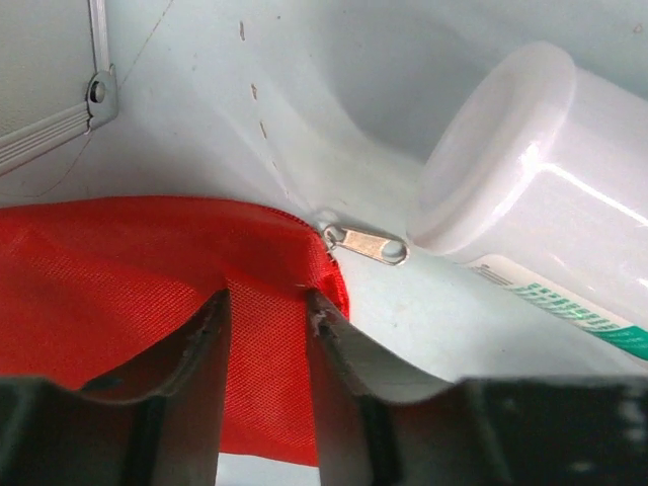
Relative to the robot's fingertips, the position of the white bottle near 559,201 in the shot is higher.
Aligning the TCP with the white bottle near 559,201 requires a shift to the right.
